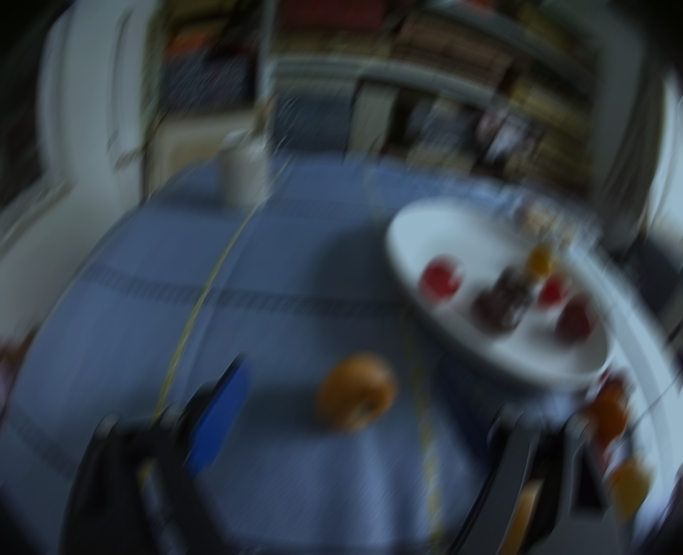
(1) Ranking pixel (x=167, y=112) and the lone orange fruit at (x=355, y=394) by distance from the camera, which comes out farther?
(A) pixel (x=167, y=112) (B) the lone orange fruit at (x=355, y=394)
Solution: A
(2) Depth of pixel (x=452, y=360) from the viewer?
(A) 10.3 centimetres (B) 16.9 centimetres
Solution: B
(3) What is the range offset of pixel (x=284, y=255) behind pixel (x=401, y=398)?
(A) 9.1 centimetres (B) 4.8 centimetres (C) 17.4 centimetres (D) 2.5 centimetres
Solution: A
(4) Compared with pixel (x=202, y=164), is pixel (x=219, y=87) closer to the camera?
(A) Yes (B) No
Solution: B
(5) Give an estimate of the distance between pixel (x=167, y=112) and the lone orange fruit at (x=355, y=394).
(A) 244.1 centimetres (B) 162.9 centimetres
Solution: B
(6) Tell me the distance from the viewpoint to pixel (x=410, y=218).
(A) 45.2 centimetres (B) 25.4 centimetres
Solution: B
